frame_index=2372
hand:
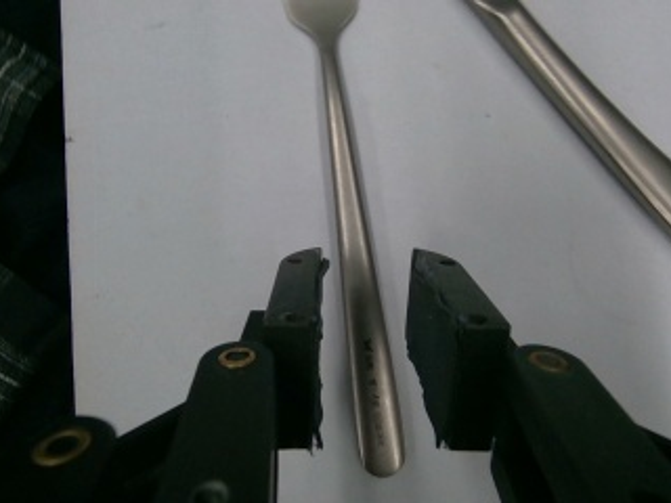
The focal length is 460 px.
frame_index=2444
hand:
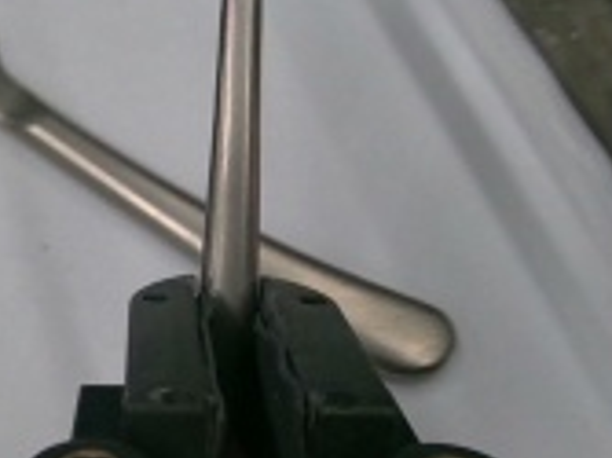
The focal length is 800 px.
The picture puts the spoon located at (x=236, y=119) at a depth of 0.104 m.
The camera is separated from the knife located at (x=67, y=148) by 0.183 m.
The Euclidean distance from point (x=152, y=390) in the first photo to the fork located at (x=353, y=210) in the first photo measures 0.077 m.
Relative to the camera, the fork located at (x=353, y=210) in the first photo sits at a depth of 0.133 m.
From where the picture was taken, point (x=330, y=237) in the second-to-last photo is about 0.134 m away.
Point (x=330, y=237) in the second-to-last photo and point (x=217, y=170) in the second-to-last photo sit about 0.039 m from each other.
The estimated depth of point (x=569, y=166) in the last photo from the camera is 0.202 m.
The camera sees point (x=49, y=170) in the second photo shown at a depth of 0.184 m.
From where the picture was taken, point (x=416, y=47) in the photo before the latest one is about 0.141 m away.
